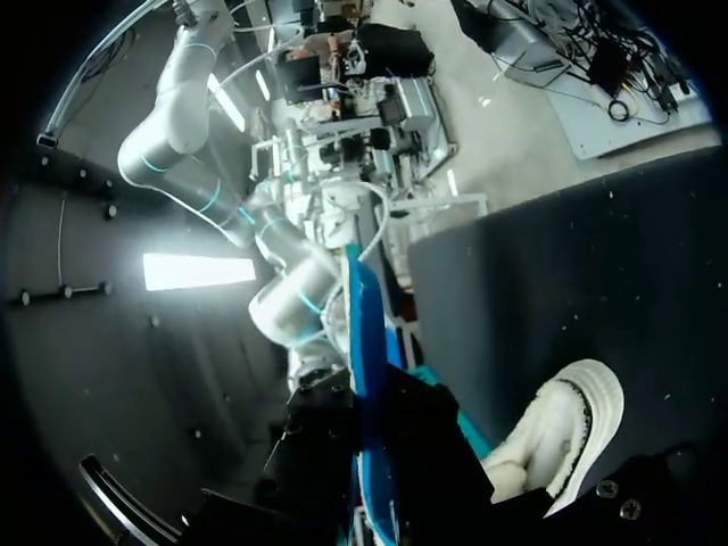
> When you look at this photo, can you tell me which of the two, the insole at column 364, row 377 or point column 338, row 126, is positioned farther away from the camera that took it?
point column 338, row 126
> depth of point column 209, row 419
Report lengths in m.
2.448 metres
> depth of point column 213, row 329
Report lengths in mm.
3066 millimetres
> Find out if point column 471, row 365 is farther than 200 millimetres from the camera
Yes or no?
yes
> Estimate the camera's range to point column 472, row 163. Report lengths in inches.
51.6 inches
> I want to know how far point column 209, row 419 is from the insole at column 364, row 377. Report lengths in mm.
3841 millimetres
